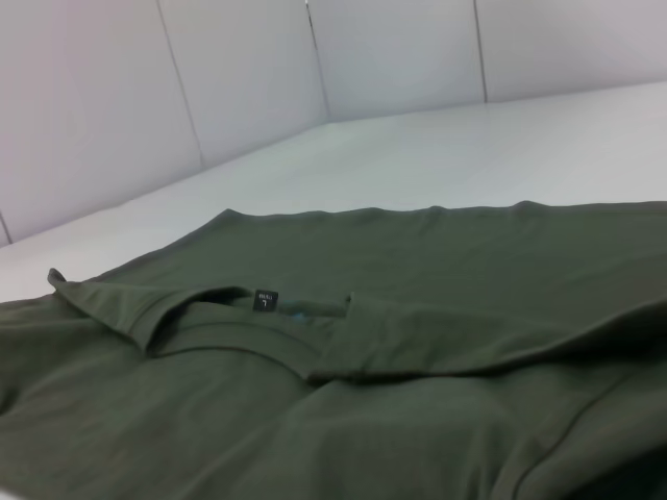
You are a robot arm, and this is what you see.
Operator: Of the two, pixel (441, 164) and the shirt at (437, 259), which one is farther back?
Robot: pixel (441, 164)
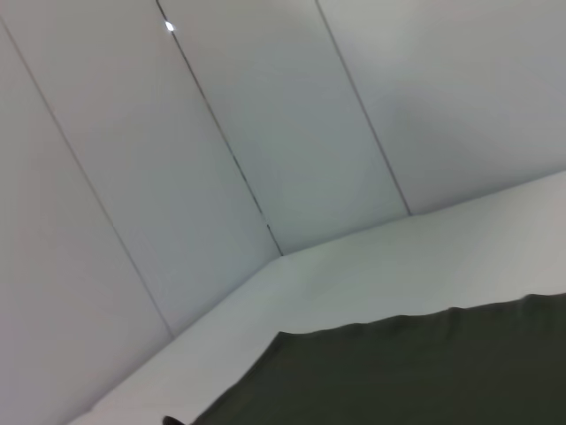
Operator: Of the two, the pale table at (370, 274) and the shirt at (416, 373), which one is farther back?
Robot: pale table
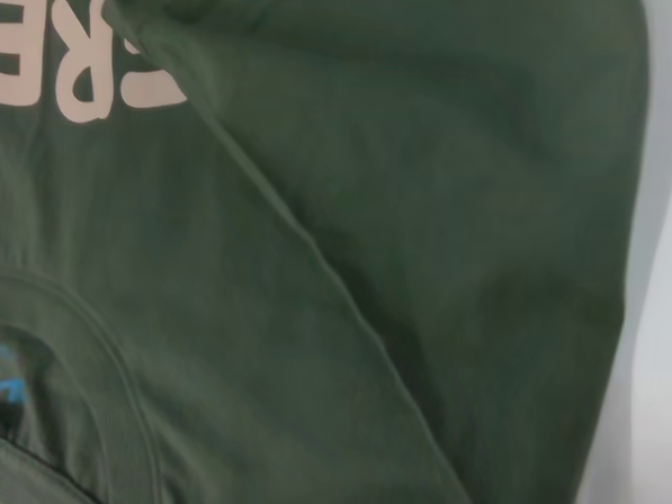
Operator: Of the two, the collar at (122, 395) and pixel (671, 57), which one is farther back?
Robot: collar at (122, 395)
